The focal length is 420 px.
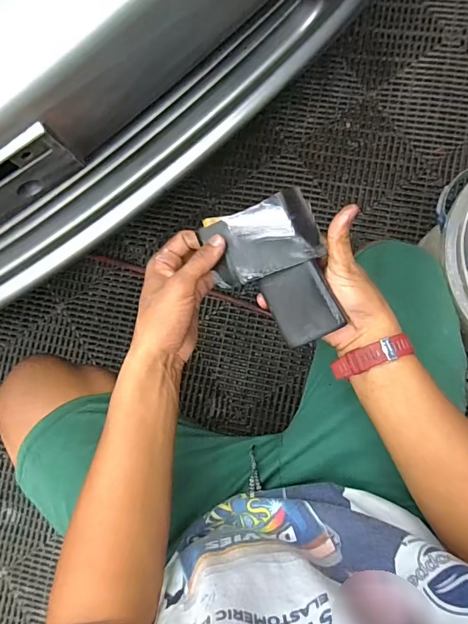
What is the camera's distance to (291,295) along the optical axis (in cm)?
41.6

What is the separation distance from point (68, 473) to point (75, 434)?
0.04 meters

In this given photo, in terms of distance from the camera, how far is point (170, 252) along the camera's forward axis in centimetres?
43.2

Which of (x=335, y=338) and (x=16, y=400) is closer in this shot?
(x=335, y=338)

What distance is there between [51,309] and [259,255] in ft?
2.19

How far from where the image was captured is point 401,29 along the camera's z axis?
0.89 m

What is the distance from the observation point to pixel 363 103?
895 mm

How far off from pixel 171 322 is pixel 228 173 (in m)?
0.60

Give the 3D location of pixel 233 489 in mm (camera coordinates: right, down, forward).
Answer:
(0, 227, 539)

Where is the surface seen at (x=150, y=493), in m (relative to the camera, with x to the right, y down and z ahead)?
(-0.075, 0.164, 0.382)

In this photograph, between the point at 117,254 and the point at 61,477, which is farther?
the point at 117,254

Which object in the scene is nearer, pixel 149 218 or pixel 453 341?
pixel 453 341

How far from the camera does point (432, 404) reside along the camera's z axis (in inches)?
14.88

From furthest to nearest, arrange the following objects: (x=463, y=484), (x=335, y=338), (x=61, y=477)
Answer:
(x=61, y=477)
(x=335, y=338)
(x=463, y=484)

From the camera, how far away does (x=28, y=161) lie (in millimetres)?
347

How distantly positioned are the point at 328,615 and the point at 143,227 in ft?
2.54

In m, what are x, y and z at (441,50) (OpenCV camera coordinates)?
(0.432, -0.544, 0.877)

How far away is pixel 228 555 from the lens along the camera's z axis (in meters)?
0.37

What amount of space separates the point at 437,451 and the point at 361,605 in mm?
142

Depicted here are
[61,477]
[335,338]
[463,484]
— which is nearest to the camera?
[463,484]

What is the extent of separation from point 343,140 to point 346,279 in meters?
0.60

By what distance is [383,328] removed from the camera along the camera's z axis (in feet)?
1.32

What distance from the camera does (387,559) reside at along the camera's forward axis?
1.102 ft
